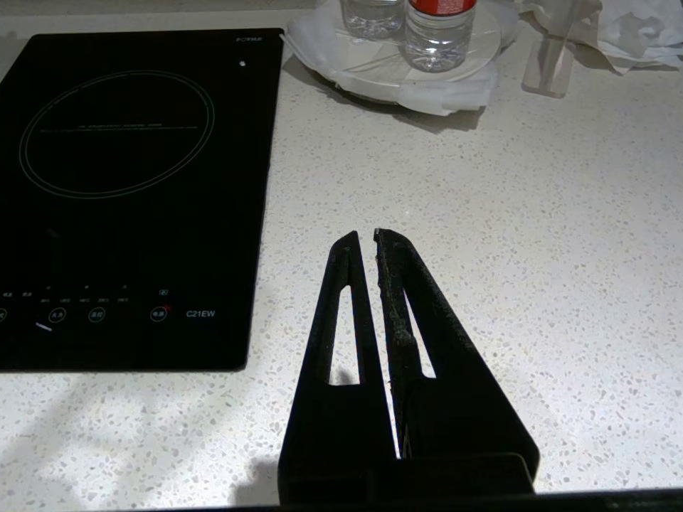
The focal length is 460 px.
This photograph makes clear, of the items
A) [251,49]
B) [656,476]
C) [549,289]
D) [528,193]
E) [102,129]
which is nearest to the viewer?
[656,476]

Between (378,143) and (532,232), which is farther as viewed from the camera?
(378,143)

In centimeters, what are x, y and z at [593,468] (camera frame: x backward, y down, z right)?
(-28.2, 13.1, 15.5)

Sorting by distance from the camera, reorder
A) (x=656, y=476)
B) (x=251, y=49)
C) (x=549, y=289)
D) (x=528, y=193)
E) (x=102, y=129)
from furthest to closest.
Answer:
(x=251, y=49), (x=102, y=129), (x=528, y=193), (x=549, y=289), (x=656, y=476)

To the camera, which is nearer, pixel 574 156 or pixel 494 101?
pixel 574 156

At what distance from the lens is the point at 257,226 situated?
0.385m

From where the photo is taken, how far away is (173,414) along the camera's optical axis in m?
0.302

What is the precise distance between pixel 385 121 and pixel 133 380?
326 mm

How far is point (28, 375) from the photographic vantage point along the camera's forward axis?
12.51 inches

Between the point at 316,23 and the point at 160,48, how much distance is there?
190mm

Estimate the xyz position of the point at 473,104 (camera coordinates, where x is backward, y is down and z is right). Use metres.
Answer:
(-0.419, -0.138, 0.120)

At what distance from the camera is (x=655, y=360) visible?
0.321 meters

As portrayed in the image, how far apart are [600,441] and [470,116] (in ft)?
1.032

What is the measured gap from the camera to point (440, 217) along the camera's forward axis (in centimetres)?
39.4

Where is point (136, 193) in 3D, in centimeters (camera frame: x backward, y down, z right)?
(-40.7, -5.6, -18.2)

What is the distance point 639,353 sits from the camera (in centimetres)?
32.5

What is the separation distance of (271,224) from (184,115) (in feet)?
0.559

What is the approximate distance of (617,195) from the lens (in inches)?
16.07

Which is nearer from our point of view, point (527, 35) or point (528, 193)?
point (528, 193)

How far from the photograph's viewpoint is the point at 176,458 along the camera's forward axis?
0.942ft

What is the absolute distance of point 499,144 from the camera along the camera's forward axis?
44.5 cm

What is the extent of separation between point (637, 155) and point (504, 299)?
8.67 inches

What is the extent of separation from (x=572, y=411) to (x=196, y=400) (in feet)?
0.819
